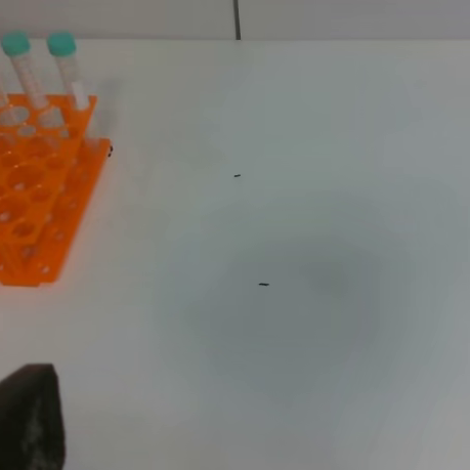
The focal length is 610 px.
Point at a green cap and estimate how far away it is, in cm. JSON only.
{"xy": [15, 45], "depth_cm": 48.9}
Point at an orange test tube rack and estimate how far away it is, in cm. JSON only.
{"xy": [15, 183], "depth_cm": 48.2}
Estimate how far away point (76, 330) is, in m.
0.448
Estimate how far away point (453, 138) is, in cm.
56.5
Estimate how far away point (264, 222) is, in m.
0.508
